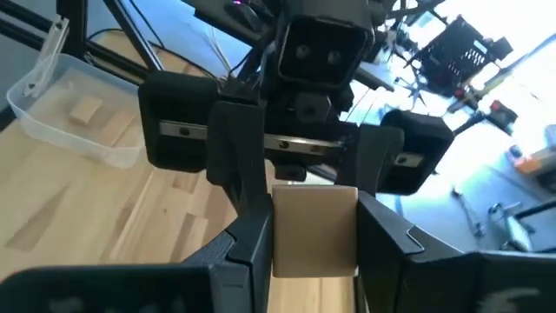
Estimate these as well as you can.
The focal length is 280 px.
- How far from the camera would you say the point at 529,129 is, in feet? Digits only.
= 14.4
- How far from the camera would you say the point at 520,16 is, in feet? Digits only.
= 10.7
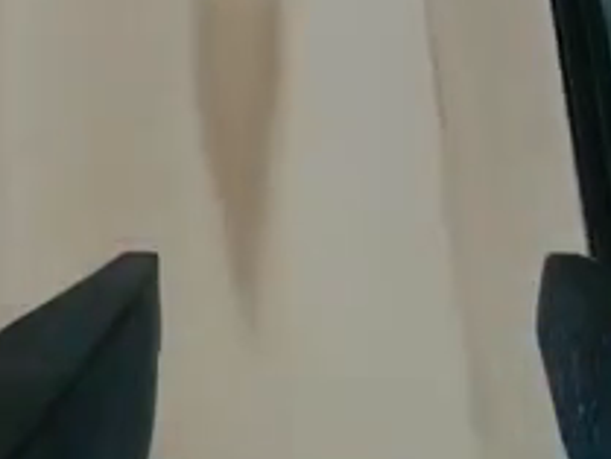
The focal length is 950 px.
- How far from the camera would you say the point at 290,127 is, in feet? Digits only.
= 1.0
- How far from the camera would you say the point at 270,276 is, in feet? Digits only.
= 0.9
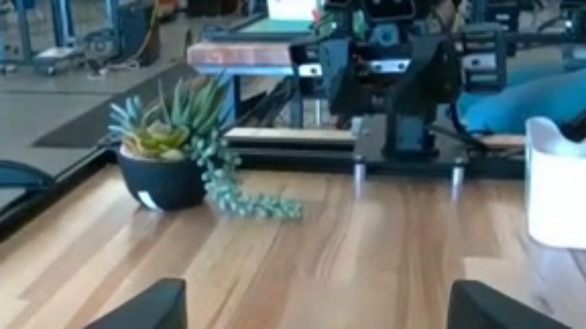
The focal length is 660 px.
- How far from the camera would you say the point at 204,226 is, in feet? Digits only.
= 2.1
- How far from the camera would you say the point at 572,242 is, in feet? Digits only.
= 1.9
